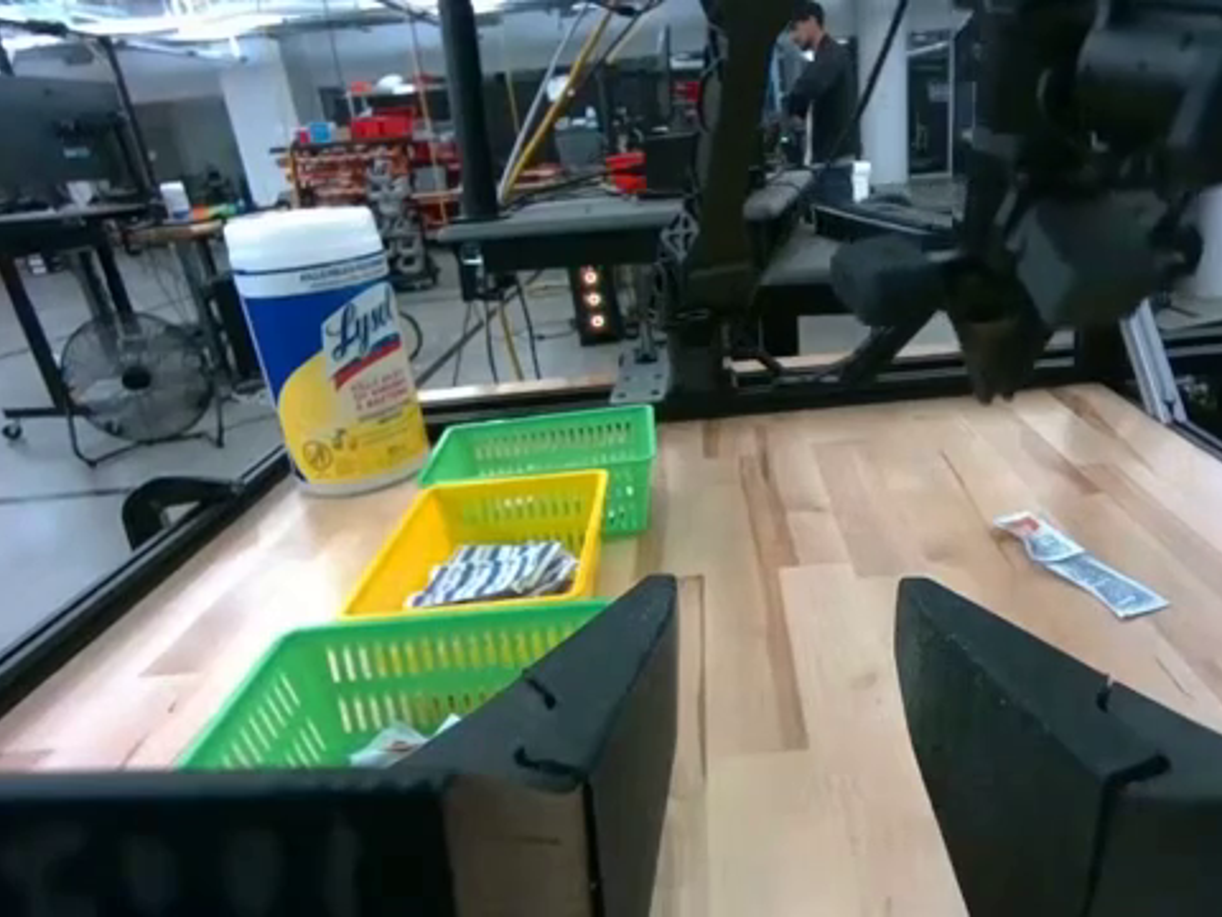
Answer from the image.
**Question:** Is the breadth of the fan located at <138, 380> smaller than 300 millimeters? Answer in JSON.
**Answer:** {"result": false}

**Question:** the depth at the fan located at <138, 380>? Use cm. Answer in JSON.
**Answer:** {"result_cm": 334.7}

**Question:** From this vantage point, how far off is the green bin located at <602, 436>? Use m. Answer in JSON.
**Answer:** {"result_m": 0.658}

